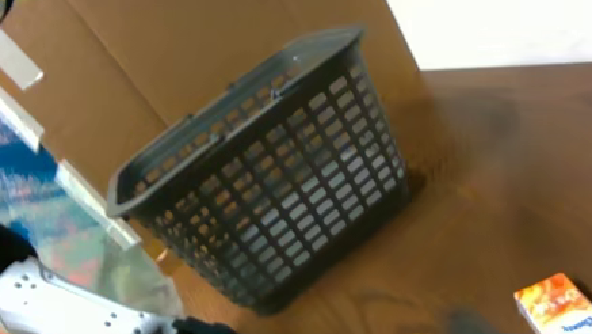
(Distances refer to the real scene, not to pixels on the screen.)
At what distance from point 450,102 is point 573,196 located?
1.327ft

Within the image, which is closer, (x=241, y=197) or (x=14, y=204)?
(x=241, y=197)

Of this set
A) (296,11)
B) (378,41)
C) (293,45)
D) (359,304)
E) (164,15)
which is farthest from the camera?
(378,41)

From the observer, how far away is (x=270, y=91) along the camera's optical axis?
32.24 inches

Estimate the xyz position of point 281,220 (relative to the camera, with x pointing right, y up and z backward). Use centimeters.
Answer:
(-2.1, -7.6, -62.4)

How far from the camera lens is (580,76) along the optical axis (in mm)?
704

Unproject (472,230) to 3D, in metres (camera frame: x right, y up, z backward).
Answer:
(0.233, -0.083, -0.574)

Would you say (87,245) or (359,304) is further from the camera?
(87,245)

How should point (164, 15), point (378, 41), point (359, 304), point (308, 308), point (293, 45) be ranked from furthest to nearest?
1. point (378, 41)
2. point (164, 15)
3. point (293, 45)
4. point (308, 308)
5. point (359, 304)

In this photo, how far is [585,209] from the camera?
0.495 meters

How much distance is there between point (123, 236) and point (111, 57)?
0.370 metres

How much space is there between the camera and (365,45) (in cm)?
104.8

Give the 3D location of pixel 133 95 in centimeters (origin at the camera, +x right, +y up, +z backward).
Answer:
(-32.7, 14.3, -89.1)

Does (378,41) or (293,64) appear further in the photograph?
(378,41)

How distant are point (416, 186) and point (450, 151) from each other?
9.0cm

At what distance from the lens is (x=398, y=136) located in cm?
90.6

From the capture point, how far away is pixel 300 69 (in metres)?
0.819

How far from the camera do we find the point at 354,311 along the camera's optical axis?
22.79 inches

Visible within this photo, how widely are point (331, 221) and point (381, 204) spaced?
0.292 feet

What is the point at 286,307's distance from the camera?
0.667m

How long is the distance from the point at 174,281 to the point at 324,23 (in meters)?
0.667

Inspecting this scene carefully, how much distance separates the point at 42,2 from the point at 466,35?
2.730 feet

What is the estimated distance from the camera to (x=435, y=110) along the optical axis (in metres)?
0.902
